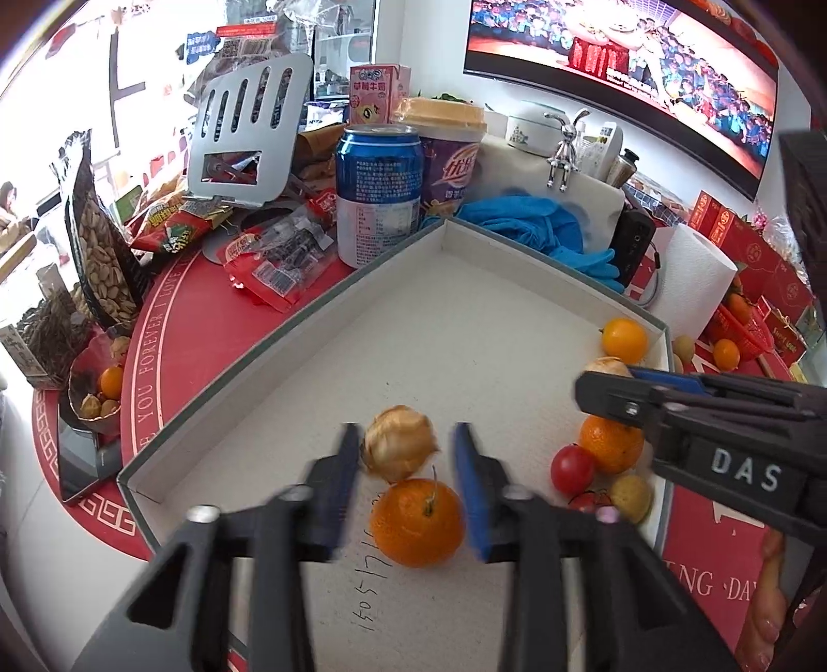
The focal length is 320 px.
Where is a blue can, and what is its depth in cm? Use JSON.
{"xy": [379, 194], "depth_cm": 19.3}
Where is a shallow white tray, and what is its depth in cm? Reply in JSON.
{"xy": [290, 331], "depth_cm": 15.5}
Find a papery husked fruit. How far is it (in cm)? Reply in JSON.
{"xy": [399, 448], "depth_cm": 10.7}
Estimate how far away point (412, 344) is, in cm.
19.3
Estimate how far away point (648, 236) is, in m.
0.22
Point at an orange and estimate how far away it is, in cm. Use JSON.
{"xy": [416, 521], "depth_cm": 9.5}
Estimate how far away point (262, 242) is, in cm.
22.4
